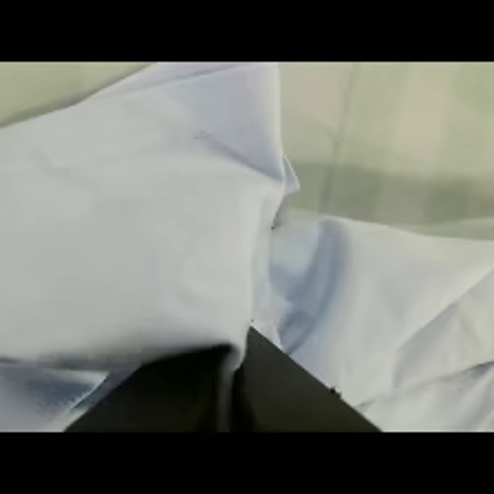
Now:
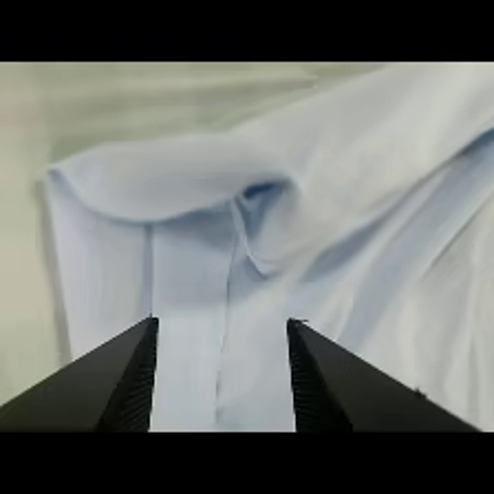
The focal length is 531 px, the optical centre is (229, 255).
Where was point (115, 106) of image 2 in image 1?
out of view
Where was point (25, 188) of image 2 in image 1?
out of view
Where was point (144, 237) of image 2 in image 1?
out of view
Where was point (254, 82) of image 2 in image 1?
out of view
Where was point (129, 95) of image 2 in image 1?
out of view
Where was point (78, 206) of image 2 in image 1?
out of view
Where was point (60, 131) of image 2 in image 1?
out of view
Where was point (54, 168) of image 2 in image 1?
out of view
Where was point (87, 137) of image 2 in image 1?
out of view
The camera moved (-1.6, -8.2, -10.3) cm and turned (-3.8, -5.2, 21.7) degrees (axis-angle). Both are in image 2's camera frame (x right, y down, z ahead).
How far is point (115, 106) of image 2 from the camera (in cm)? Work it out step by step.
Same point in image 1: out of view, so can't triangulate
Estimated depth: about 25.4 cm
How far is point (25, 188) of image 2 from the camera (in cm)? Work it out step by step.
Same point in image 1: out of view, so can't triangulate
Estimated depth: about 23.6 cm
